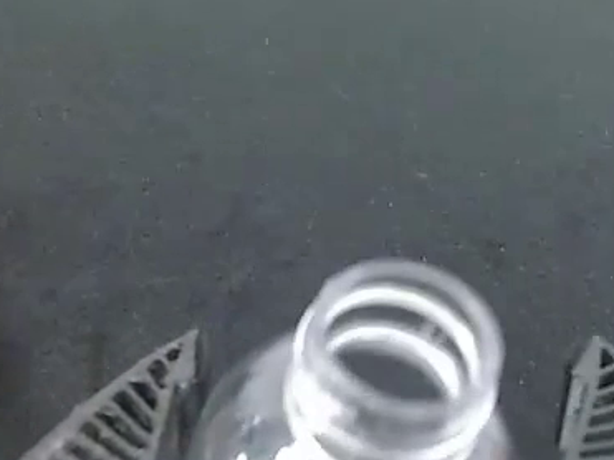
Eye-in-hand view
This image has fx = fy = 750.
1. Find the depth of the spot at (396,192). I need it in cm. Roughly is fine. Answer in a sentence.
In camera coordinates, the spot at (396,192) has a depth of 25 centimetres.
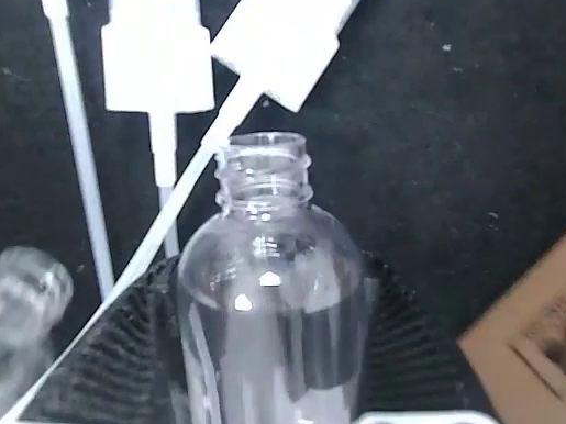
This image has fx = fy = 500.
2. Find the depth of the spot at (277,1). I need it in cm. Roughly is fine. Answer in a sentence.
In camera coordinates, the spot at (277,1) has a depth of 10 centimetres.
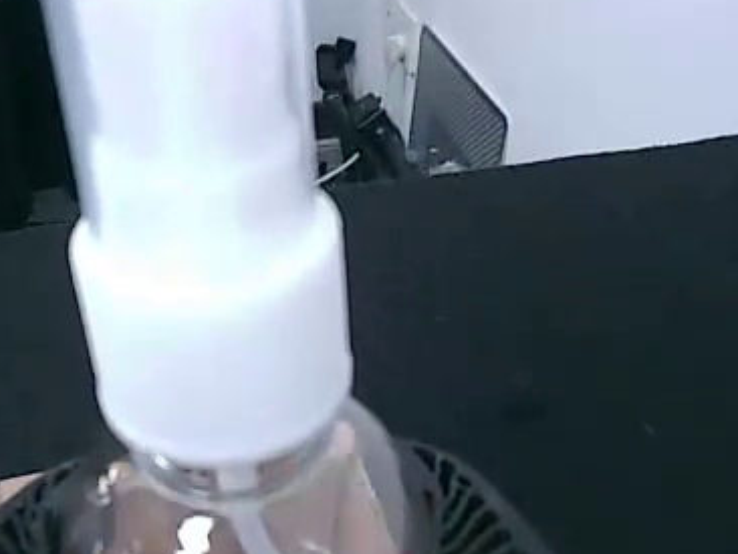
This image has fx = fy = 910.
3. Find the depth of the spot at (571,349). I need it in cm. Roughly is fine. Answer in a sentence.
In camera coordinates, the spot at (571,349) has a depth of 24 centimetres.
